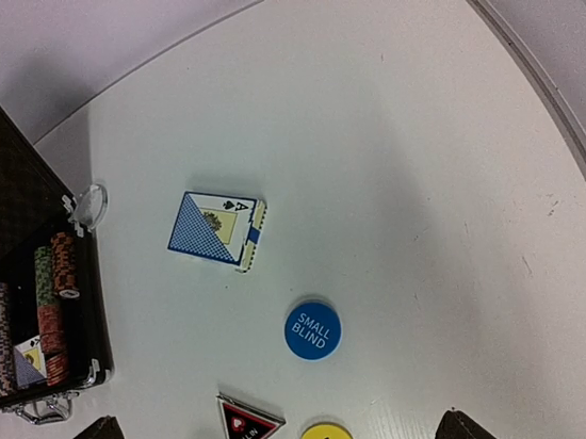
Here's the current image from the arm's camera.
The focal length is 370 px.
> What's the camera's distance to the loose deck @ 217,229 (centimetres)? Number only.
35.0
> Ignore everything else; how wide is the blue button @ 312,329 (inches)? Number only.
2.0
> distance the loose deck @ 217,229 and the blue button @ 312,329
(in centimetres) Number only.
13.1
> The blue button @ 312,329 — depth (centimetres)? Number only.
31.3
